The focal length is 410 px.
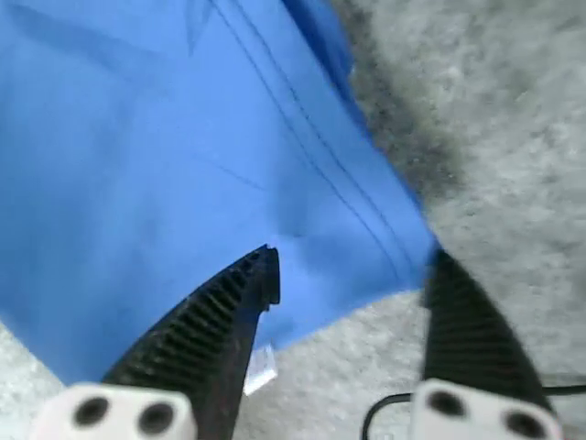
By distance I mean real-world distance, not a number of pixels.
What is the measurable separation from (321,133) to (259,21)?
0.130 ft

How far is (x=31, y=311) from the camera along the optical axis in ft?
0.664

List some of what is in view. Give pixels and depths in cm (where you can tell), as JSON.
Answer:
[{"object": "grey table", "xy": [513, 120], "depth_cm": 13.5}, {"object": "small white tag", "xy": [258, 369]}, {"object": "blue cloth", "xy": [157, 148], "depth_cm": 15.4}]

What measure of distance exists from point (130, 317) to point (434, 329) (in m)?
0.145

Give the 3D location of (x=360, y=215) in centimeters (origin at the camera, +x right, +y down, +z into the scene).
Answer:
(2.6, 0.1, 15.2)

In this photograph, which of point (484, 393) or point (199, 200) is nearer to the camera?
point (484, 393)

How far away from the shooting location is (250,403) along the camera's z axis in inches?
8.43

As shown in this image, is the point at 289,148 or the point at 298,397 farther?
the point at 298,397

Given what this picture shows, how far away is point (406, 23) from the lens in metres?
0.128

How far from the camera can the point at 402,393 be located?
196 mm

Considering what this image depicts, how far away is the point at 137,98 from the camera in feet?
0.481

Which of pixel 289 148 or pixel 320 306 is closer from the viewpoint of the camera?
pixel 289 148

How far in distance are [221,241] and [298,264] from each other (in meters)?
0.033

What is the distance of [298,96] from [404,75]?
3.5 centimetres

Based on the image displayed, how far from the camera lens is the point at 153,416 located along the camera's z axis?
75 millimetres

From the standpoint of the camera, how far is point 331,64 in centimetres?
13.1

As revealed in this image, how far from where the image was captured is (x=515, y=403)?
0.072 m

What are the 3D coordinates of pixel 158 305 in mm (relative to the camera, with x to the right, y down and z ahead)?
(-58, 41, 187)
